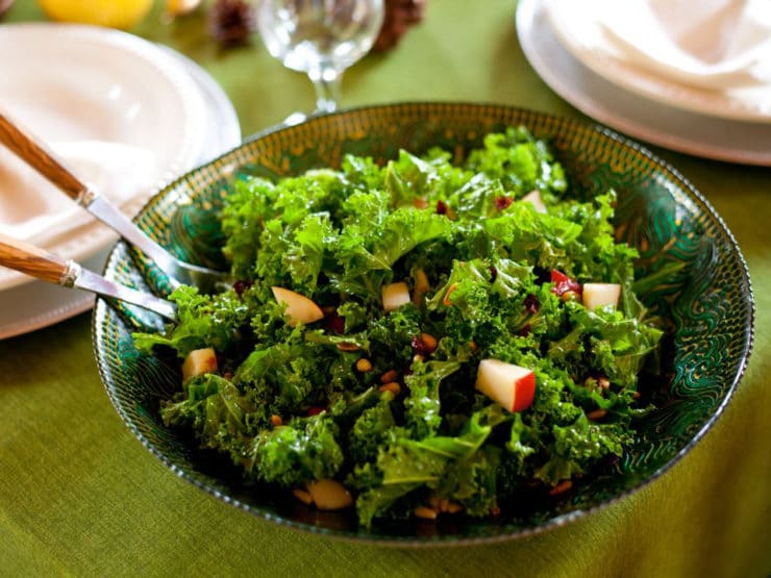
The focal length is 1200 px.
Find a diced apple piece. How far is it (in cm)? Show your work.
Location: (506, 383)
Endpoints: (477, 369), (532, 398)
Size in pixels = sqrt((532 - 477)^2 + (398 - 369)^2) = 62 px
Physical size: about 2.8 cm
Distance from the camera = focal length * physical size / size in pixels = 1200 * 2.8 / 62 = 54.2 cm
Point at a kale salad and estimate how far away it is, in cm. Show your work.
Location: (417, 335)
Endpoints: (138, 348), (646, 310)
Size in pixels = sqrt((646 - 138)^2 + (348 - 310)^2) = 509 px
Physical size: about 24.4 cm
Distance from the camera = focal length * physical size / size in pixels = 1200 * 24.4 / 509 = 57.5 cm
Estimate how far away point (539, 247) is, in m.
0.598
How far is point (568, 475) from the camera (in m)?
0.535
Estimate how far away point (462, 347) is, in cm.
55.7
